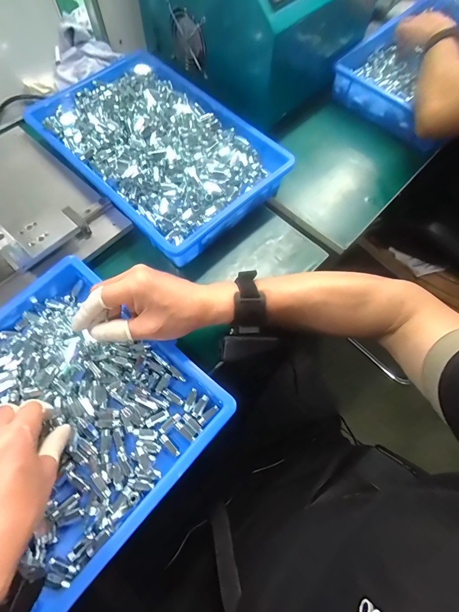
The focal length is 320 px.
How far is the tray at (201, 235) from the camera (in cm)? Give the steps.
Opposite edges: (87, 78), (243, 218)
Actual span ≈ 33.0 cm
Apparent span = sqrt((243 - 87)^2 + (218 - 78)^2) = 210 px
Distance = focal length * actual span / apparent span = 320 * 33.0 / 210 = 50.3 cm
